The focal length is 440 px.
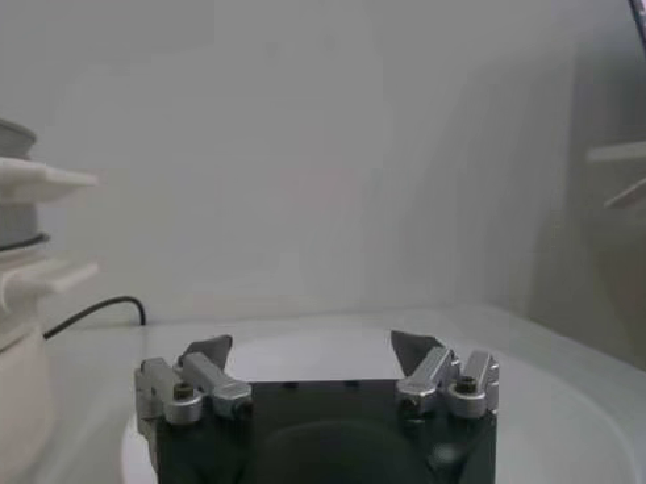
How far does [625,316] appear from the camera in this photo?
75.0 cm

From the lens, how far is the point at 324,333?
0.505 m

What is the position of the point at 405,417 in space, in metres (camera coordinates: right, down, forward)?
(0.027, 0.058, 0.144)

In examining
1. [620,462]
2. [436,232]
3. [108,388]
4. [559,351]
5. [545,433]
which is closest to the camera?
[620,462]

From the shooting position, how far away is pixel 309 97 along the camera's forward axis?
0.605 metres

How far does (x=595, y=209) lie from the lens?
2.347 ft

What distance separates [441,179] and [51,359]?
559 mm

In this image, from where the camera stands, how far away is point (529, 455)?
286 mm

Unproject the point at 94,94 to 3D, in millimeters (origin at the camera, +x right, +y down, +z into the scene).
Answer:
(-293, -189, 544)

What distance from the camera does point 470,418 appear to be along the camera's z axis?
0.146 meters

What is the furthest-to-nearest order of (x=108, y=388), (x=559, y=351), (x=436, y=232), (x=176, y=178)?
(x=436, y=232)
(x=176, y=178)
(x=559, y=351)
(x=108, y=388)

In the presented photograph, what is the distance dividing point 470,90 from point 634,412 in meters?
0.469

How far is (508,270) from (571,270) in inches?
4.45

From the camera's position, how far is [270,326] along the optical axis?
0.574 m

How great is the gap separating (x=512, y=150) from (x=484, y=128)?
0.057 meters

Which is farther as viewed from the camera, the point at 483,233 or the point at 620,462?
the point at 483,233

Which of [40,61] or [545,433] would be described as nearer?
[545,433]

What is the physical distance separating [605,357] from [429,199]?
0.985ft

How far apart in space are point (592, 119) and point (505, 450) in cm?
60.1

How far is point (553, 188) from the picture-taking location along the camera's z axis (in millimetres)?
697

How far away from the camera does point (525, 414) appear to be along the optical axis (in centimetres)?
33.4

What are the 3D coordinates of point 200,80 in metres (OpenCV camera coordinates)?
(-0.163, -0.213, 0.571)

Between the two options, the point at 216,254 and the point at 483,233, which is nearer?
the point at 216,254
